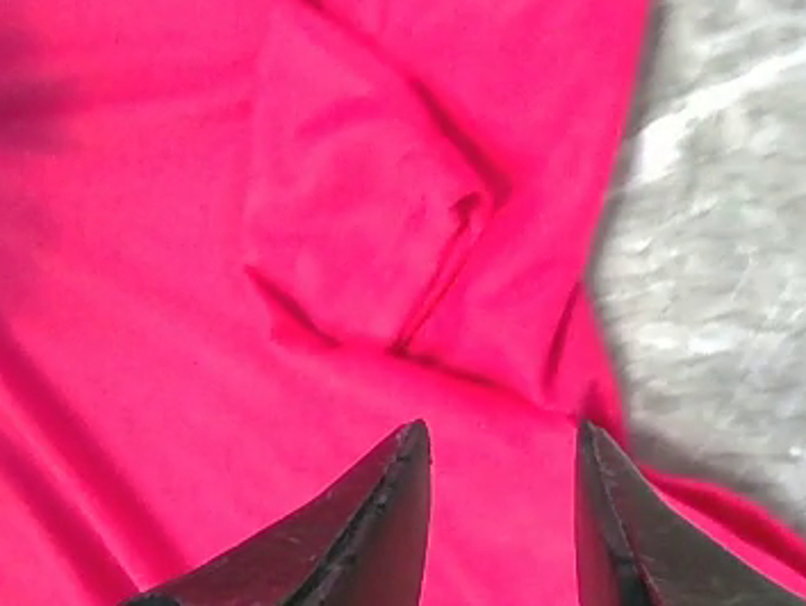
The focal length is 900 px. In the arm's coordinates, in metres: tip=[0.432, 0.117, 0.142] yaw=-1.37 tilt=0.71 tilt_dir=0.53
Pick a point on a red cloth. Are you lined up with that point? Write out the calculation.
Red cloth: at (206, 110)
Going straight down, the gripper lands at: (632, 306)
Offset right in the picture ~ -0.139 m
Offset up in the picture ~ 0.059 m
Picture right, in the arm's axes = (cos(yaw), sin(yaw)) = (cos(-1.37), sin(-1.37)) = (0.199, -0.980)
Picture up, in the arm's axes = (-sin(yaw), cos(yaw)) = (0.980, 0.199)
Move = offset right * picture right + offset up * picture up = -0.139 * (0.199, -0.980) + 0.059 * (0.980, 0.199) = (0.030, 0.148) m
Target = tip + move = (0.432, 0.117) + (0.030, 0.148) = (0.462, 0.265) m
Length of the move = sqrt(0.030**2 + 0.148**2) = 0.151 m
Lined up (within 0.02 m)? 0.151 >= 0.02, so no
